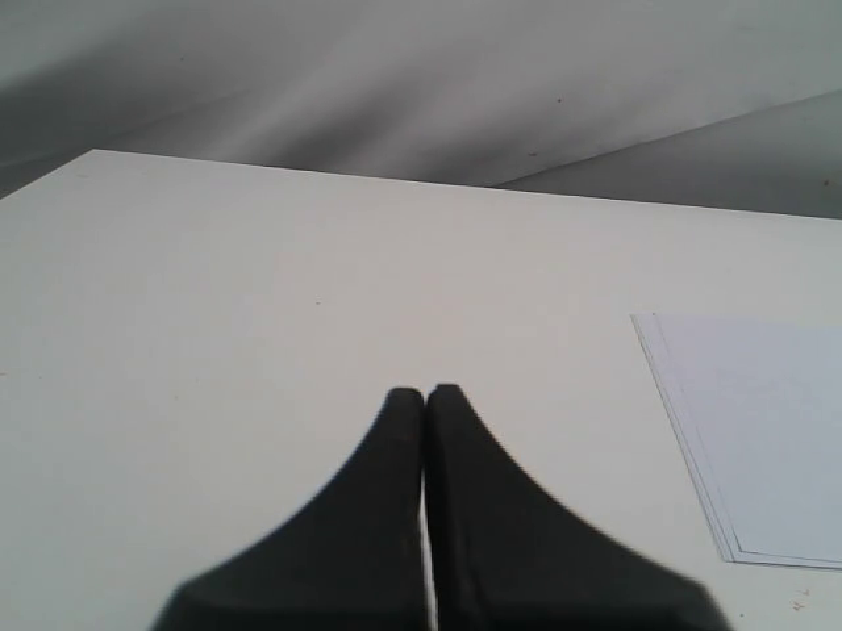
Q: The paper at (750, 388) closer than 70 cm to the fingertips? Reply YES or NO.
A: YES
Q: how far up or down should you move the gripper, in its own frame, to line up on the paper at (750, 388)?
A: 13.9 cm down
